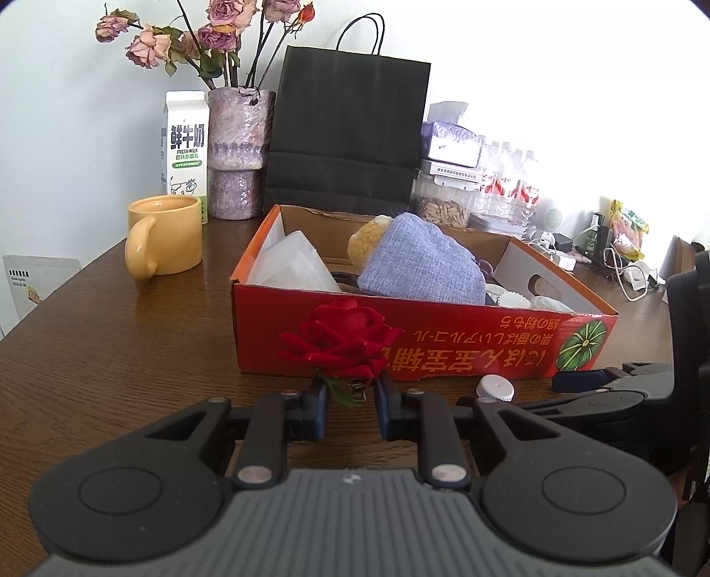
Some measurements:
The distance between the camera and the white milk carton at 185,146 comes out to 0.44 metres.
Looking through the camera, the yellow ceramic mug at 164,237 is about 0.32 metres away.
The camera sees the spot at pixel 126,187 at a depth of 0.60 metres.
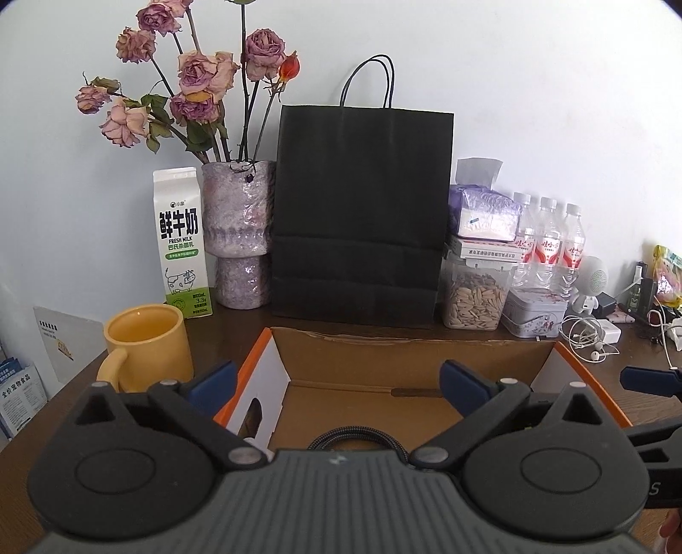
The distance between the camera and the milk carton at 181,242 comes out to 0.42 metres.
Looking through the camera, the open cardboard box at 409,362 is about 0.32 metres away.
The camera sees the spot at pixel 201,256 at a depth of 0.45 metres.
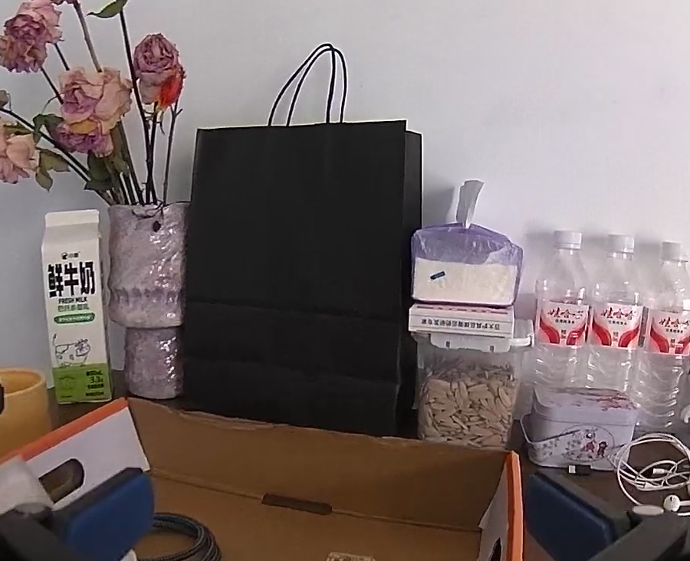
The distance between the camera and the spot at pixel 514,521 comes out to 0.28 metres.
Looking through the camera, the spot at pixel 368,113 is about 0.66 metres away.
The camera sees the spot at pixel 341,21 at a depth of 0.66 metres.
